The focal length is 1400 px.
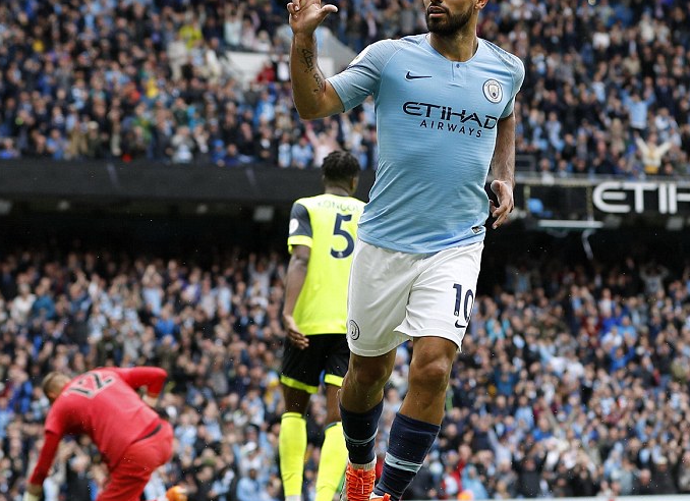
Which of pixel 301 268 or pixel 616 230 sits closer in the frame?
pixel 301 268

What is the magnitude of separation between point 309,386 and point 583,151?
19184 millimetres

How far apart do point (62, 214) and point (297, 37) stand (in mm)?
21444

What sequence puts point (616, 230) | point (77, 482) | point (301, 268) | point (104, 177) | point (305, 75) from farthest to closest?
point (616, 230)
point (104, 177)
point (77, 482)
point (301, 268)
point (305, 75)

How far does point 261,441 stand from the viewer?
21248 mm

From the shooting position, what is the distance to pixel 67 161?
24257mm

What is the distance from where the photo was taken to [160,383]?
11.4 metres

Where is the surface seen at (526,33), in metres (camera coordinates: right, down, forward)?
(4.10, -4.90, 31.51)

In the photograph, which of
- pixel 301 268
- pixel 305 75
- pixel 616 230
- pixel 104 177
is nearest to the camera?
pixel 305 75

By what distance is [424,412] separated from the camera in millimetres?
6646

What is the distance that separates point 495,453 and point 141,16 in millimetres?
11290

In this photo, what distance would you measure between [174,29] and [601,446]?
1187 cm

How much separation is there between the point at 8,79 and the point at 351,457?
18.2 m

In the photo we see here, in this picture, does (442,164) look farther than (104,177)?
No

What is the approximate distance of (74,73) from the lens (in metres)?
25.1

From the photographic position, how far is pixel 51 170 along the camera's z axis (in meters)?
24.3

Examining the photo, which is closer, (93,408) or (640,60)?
(93,408)

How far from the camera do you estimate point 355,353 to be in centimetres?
709

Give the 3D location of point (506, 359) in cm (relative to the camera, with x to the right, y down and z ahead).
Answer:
(289, 196, 2507)

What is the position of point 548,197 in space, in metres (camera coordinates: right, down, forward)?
(3.96, -1.04, 27.26)

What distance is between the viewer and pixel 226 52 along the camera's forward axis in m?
28.5

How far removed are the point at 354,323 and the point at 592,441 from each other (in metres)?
17.6

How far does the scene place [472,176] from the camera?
22.4 feet
